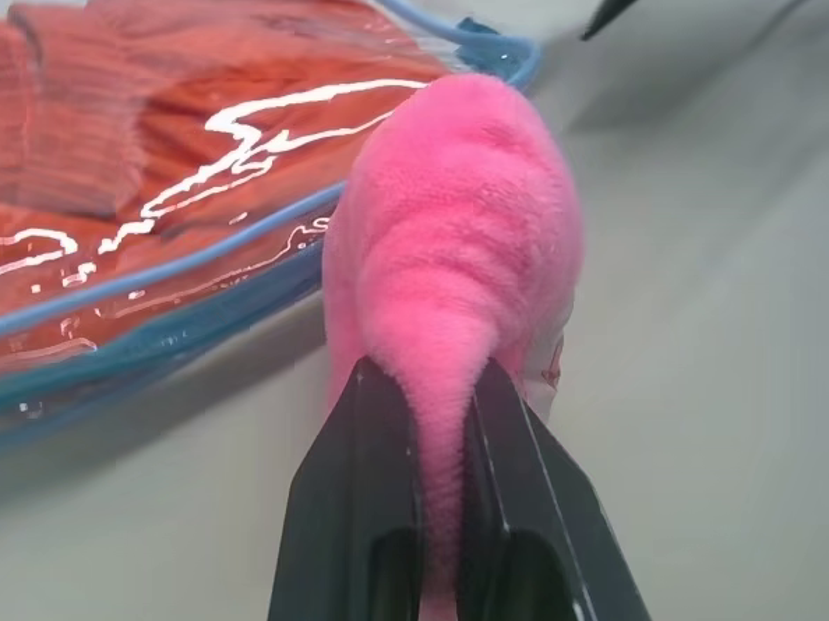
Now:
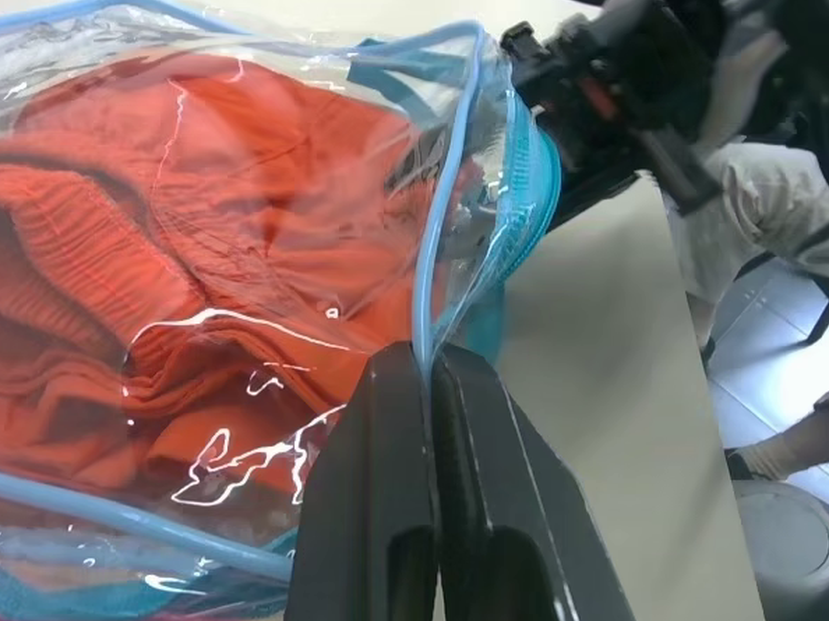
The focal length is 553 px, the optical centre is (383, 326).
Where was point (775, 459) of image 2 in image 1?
out of view
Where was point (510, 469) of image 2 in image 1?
on the gripper
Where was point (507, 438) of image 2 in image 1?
on the gripper
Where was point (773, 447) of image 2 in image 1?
out of view
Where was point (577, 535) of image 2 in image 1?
on the gripper
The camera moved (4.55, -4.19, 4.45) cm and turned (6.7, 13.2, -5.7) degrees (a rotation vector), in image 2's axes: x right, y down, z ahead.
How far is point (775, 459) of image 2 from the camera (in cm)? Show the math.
In image 1: out of view, so can't triangulate
Depth by eye ≈ 89.5 cm
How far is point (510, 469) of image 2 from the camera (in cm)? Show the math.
In image 1: it moves with the camera, so can't triangulate
Depth by eye ≈ 6.4 cm
